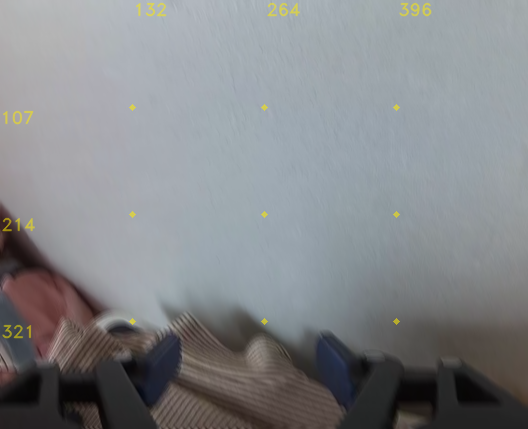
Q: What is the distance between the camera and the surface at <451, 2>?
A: Approx. 8.5 cm.
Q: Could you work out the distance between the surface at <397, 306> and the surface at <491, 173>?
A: Approx. 9.5 cm.
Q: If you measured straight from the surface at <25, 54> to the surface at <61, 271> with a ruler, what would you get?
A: Approx. 30.5 cm.
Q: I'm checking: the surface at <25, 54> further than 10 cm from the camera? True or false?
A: True.
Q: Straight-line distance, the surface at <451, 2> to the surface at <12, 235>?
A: Approx. 57.6 cm.
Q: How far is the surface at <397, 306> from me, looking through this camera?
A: Approx. 17.8 cm.
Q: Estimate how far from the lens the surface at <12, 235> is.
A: Approx. 43.5 cm.
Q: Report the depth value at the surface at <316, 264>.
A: Approx. 18.8 cm.
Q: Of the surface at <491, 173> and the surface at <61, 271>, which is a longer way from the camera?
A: The surface at <61, 271>.
